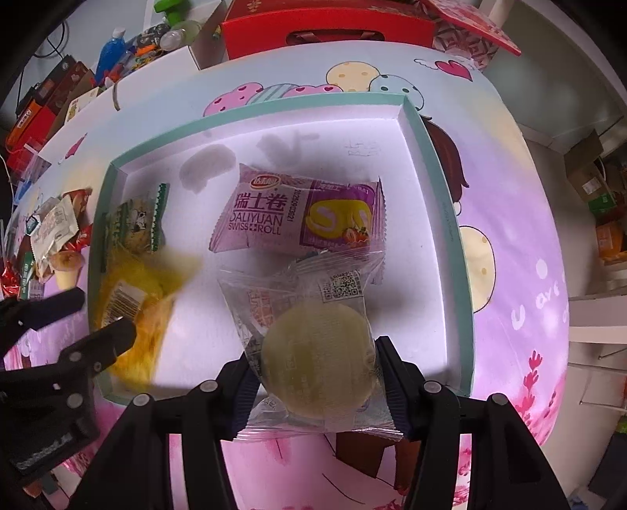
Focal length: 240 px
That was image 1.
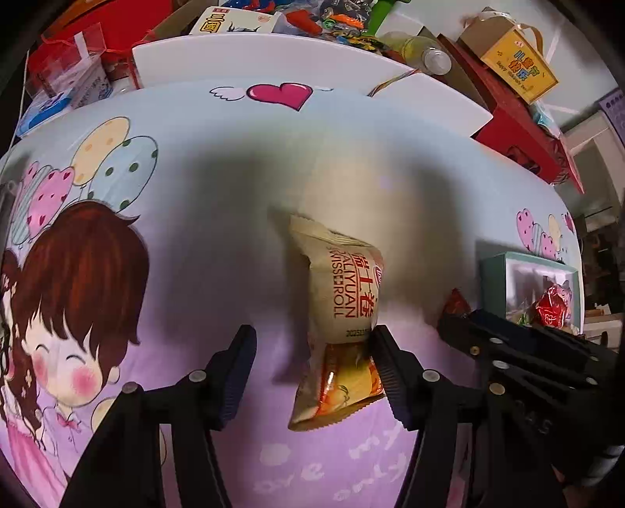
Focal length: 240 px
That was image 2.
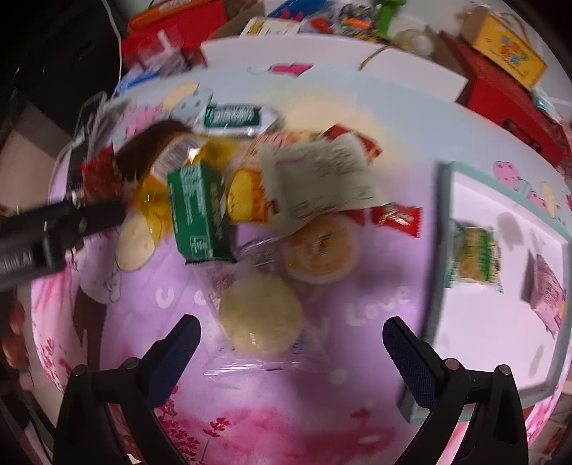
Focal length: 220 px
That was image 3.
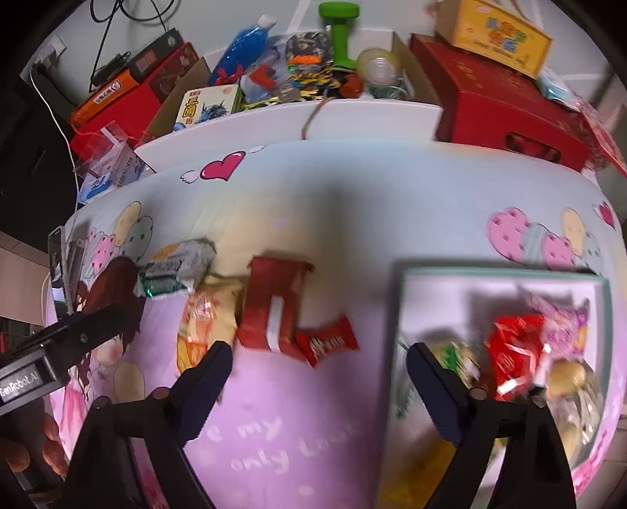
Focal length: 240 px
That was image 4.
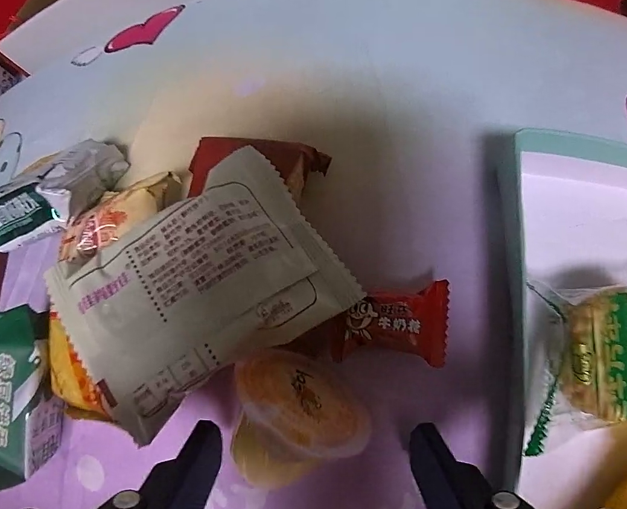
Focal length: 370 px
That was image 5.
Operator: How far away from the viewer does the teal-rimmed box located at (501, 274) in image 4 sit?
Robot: 0.173 m
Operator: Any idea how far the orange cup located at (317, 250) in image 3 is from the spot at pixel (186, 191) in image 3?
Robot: 0.097 m
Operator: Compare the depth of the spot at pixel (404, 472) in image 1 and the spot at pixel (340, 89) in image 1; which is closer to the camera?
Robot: the spot at pixel (404, 472) in image 1
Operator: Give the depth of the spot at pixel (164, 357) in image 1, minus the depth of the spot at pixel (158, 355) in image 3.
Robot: 0.089 m
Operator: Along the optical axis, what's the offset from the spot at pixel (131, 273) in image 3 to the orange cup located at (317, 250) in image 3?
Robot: -0.040 m
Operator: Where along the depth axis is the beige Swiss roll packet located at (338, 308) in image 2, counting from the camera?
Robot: 0.100 m
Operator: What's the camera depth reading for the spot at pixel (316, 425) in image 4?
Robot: 0.168 m
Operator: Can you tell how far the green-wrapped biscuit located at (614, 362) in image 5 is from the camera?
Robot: 0.090 m
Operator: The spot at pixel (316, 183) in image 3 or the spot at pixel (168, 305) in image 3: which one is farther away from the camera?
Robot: the spot at pixel (168, 305) in image 3
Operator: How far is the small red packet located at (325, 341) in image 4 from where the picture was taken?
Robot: 0.176 m
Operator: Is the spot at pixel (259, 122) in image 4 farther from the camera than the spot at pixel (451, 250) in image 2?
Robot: yes
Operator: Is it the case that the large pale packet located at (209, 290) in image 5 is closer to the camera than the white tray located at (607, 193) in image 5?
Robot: yes
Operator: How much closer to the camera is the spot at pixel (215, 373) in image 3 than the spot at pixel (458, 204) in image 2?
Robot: 0.028 m
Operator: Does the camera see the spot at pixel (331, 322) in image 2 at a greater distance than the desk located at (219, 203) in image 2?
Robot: no
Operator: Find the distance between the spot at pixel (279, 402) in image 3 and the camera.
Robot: 0.146 m
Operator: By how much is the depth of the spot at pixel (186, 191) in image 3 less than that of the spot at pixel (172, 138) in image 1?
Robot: 0.025 m
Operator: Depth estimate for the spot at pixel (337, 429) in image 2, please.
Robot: 0.124 m
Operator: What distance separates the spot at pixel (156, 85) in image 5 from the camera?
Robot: 0.175 m
